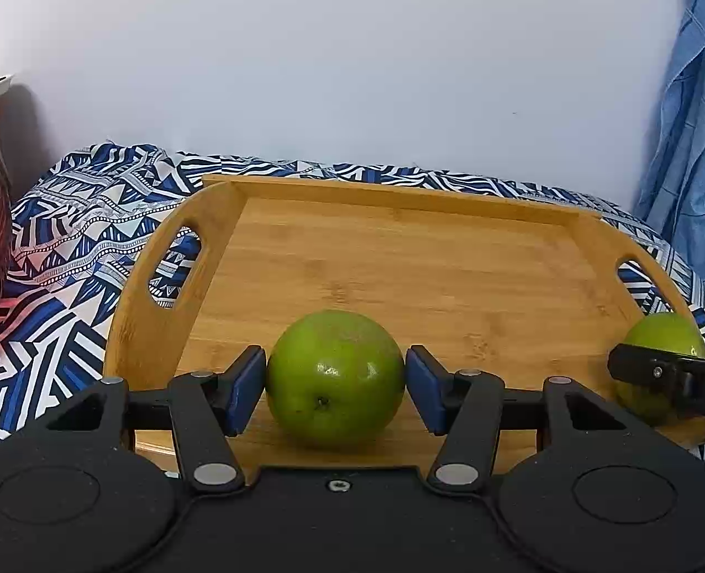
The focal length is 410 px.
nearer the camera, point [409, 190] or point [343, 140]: point [409, 190]
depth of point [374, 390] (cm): 13.1
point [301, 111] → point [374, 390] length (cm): 42.1
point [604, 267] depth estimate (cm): 29.9
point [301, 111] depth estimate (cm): 46.5
